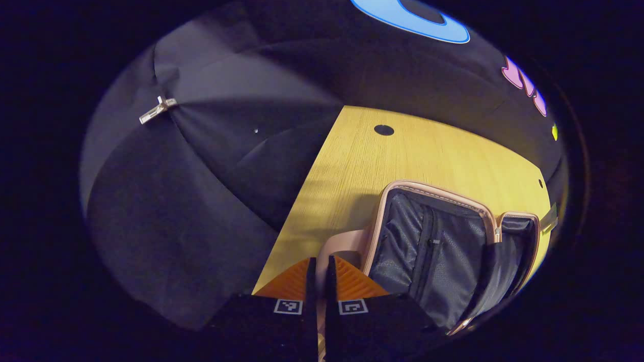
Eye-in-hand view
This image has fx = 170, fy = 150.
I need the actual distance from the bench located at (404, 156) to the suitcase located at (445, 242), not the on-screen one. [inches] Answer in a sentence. Measured in 3D, the distance from the bench located at (404, 156) to the suitcase located at (445, 242) is 9.4 in.
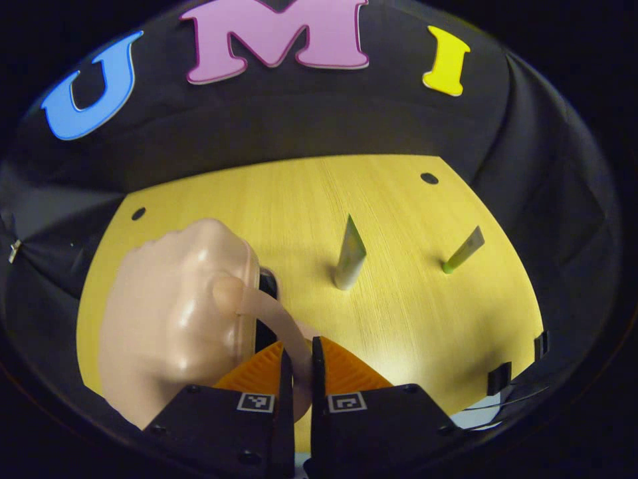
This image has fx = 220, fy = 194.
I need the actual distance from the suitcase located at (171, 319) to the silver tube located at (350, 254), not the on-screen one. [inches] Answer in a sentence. Measured in 3D, the distance from the suitcase located at (171, 319) to the silver tube located at (350, 254) is 8.5 in.
